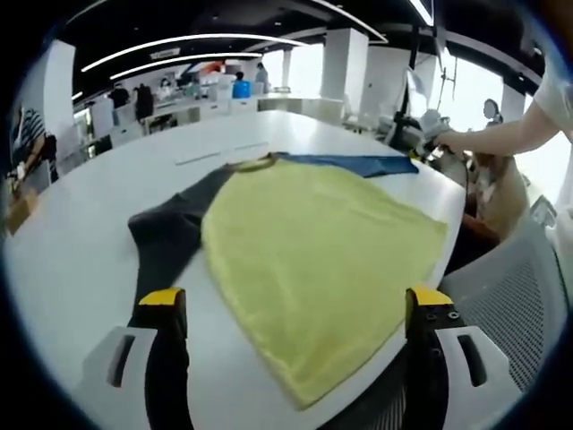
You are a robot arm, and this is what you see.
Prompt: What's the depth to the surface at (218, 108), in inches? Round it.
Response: 79 inches

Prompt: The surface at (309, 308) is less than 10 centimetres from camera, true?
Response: No

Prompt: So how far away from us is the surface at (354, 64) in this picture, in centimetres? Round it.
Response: 303 centimetres

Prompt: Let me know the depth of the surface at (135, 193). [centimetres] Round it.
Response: 32 centimetres

